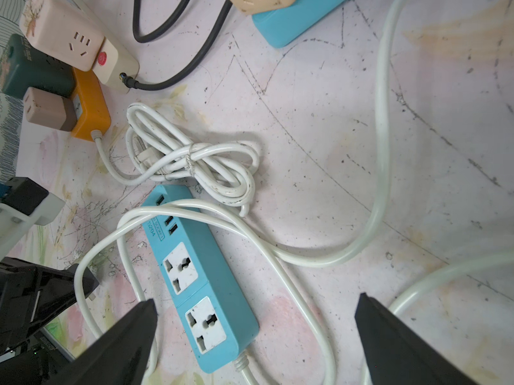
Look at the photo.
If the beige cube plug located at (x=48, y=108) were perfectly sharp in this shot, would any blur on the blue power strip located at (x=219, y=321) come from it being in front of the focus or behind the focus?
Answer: in front of the focus
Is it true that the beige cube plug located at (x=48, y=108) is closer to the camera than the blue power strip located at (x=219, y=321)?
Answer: no
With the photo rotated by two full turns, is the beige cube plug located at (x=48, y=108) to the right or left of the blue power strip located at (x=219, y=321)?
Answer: left
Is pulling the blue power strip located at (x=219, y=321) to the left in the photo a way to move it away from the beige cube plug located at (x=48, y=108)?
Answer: no
